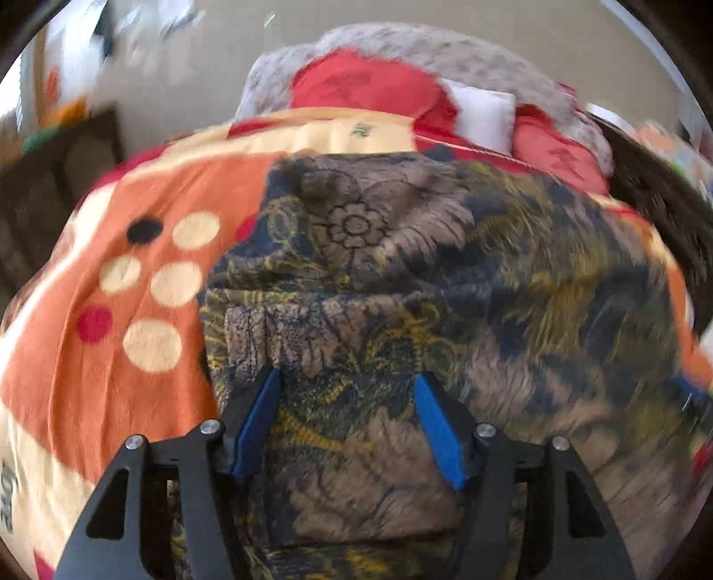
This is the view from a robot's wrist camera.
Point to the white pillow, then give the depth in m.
column 481, row 111, 0.503 metres
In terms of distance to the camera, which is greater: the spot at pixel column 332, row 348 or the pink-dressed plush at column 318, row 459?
not in the image
